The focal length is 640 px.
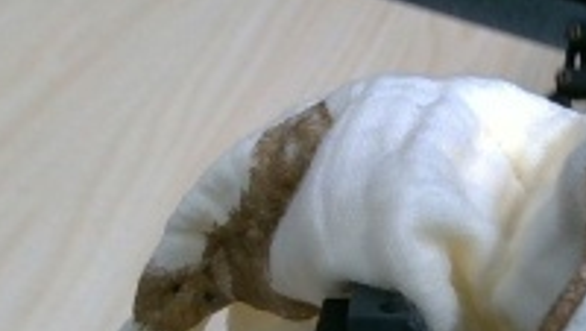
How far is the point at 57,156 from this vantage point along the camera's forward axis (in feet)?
1.042

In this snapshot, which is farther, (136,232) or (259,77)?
(259,77)

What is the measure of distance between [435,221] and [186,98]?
270mm

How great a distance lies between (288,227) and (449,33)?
303mm

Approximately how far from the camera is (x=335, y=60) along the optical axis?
359mm

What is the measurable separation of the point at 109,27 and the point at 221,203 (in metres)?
0.291

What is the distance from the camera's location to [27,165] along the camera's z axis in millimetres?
315

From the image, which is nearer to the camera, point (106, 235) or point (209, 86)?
point (106, 235)

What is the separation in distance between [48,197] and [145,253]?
0.177 feet

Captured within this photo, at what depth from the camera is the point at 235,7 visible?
39.3 cm

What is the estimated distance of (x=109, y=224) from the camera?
0.949ft

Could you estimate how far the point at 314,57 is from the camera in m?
0.361

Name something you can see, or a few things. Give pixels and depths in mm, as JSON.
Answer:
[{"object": "fabric", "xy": [487, 259], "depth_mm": 81}]

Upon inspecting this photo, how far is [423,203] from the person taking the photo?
8.5cm

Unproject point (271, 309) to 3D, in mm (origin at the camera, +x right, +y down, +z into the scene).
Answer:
(-4, 26, 115)

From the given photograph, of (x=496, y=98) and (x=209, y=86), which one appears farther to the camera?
(x=209, y=86)

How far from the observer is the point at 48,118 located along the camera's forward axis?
0.335 meters

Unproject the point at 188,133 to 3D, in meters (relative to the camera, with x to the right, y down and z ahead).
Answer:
(-0.048, -0.015, 0.324)
